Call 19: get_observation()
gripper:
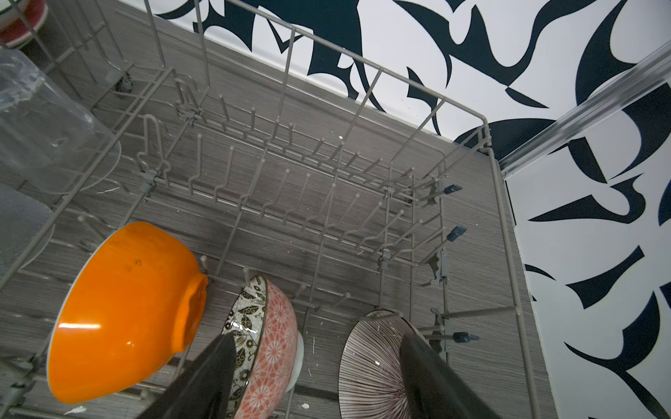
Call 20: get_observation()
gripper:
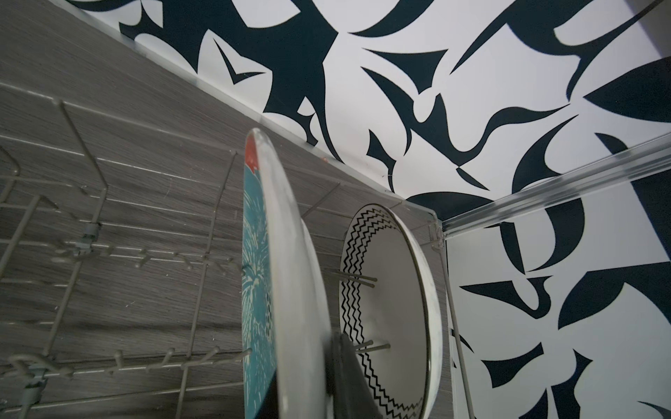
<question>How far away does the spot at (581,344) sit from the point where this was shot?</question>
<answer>14.4 inches.</answer>
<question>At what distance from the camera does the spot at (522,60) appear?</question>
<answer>That's 12.3 inches.</answer>
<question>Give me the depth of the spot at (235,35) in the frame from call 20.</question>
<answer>Somewhere near 13.7 inches.</answer>
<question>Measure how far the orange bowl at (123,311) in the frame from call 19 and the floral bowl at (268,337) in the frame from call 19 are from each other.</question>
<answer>About 3.4 inches, straight-line.</answer>
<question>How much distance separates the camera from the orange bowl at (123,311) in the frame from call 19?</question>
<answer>The orange bowl at (123,311) in the frame from call 19 sits about 5.5 inches away.</answer>
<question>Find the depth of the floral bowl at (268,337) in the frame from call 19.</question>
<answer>About 6.3 inches.</answer>
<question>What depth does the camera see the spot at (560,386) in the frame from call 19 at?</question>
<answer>15.8 inches, roughly.</answer>
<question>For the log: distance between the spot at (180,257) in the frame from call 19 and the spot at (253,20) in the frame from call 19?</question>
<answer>I'd say 17.7 inches.</answer>
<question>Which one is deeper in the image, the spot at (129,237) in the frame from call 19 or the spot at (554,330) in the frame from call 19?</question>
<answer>Looks like the spot at (554,330) in the frame from call 19.</answer>
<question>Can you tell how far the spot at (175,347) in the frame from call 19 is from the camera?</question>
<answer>That's 6.5 inches.</answer>
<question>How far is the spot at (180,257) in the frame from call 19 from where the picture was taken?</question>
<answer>Depth: 7.2 inches.</answer>
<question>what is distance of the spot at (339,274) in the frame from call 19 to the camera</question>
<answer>Close to 12.9 inches.</answer>
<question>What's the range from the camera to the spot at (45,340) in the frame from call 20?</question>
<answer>It's 8.6 inches away.</answer>
